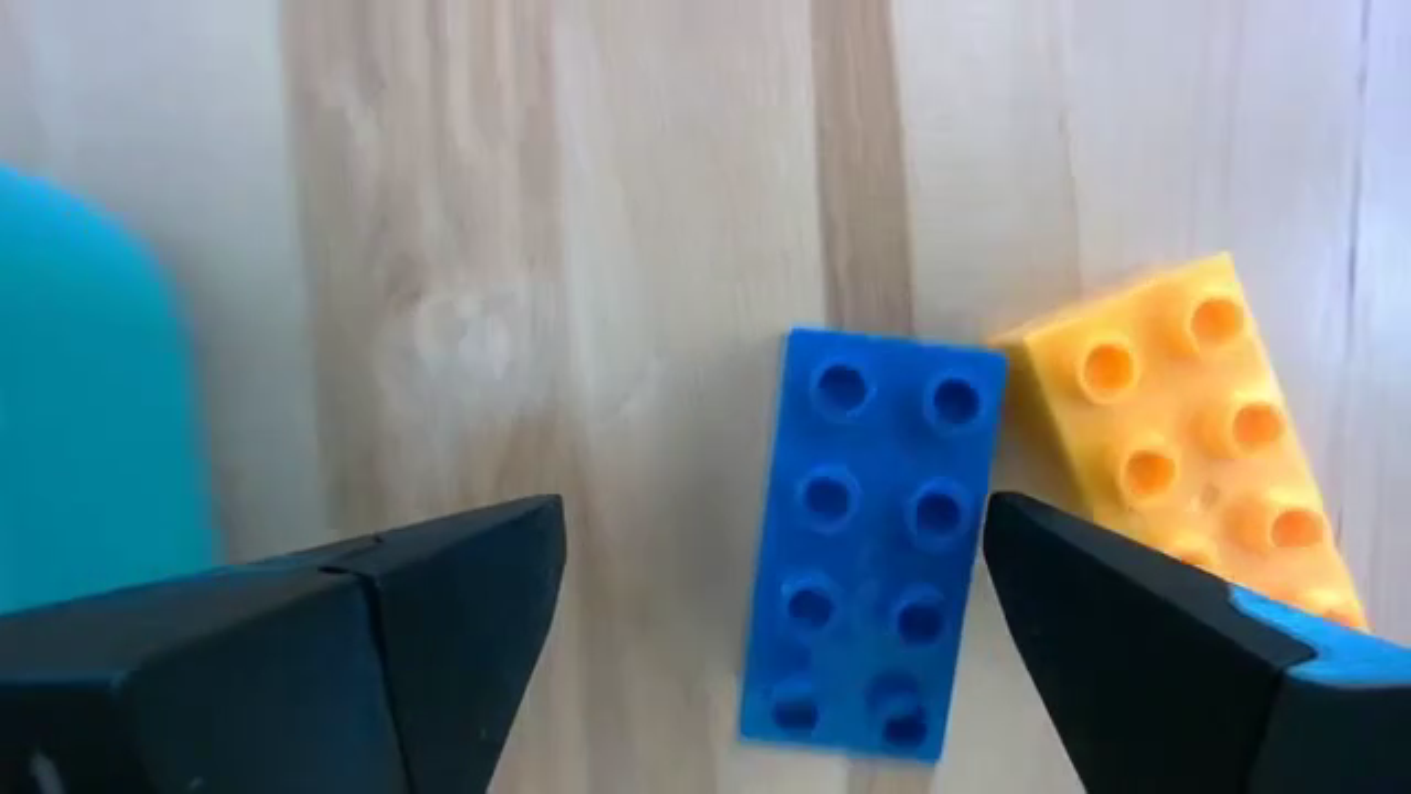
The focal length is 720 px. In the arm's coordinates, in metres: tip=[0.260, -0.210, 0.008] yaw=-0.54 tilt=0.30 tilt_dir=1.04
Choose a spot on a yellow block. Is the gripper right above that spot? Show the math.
Yellow block: at (1178, 442)
Where the gripper would land: (778, 527)
Offset right in the image ≈ 0.055 m
Offset up in the image ≈ 0.015 m
Image right, in the arm's axes = (cos(yaw), sin(yaw)) = (cos(-0.54), sin(-0.54)) = (0.858, -0.514)
Image up, in the arm's axes = (-sin(yaw), cos(yaw)) = (0.514, 0.858)
Move = offset right × image right + offset up × image up = 0.055 × (0.858, -0.514) + 0.015 × (0.514, 0.858) = (0.055, -0.015) m
New position = tip + move = (0.260, -0.210) + (0.055, -0.015) = (0.315, -0.225) m
Distance to move = √(0.055² + (-0.015)²) = 0.057 m
Lined up (within 0.02 m)? 0.057 ≥ 0.02, so no
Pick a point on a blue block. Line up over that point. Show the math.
Blue block: at (867, 548)
Where the gripper would land: (778, 527)
Offset right in the image ≈ 0.011 m
Offset up in the image ≈ -0.001 m
Image right, in the arm's axes = (cos(yaw), sin(yaw)) = (cos(-0.54), sin(-0.54)) = (0.858, -0.514)
Image up, in the arm's axes = (-sin(yaw), cos(yaw)) = (0.514, 0.858)
Move = offset right × image right + offset up × image up = 0.011 × (0.858, -0.514) + (-0.001) × (0.514, 0.858) = (0.009, -0.007) m
New position = tip + move = (0.260, -0.210) + (0.009, -0.007) = (0.269, -0.217) m
Distance to move = √(0.009² + (-0.007)²) = 0.011 m
Lined up before moving (within 0.02 m)? 0.011 < 0.02, so yes
